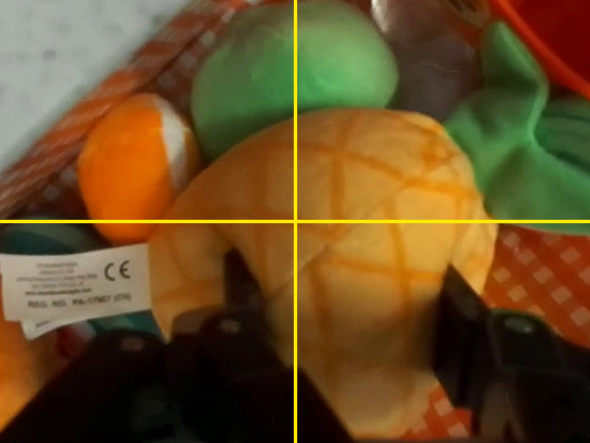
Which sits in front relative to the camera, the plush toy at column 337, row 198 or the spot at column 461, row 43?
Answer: The plush toy at column 337, row 198.
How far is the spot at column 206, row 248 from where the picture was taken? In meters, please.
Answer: 0.161 m.
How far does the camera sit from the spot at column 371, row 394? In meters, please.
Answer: 0.148 m.
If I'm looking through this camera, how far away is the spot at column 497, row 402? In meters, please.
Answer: 0.120 m.
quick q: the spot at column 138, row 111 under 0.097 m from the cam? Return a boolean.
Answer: False
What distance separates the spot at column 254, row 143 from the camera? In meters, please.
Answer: 0.166 m.
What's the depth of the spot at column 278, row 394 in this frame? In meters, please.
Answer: 0.098 m.
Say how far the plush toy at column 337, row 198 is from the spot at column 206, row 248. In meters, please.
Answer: 0.036 m.
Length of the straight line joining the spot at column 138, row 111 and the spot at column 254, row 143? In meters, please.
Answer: 0.047 m.
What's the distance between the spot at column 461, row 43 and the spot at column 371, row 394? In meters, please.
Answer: 0.120 m.
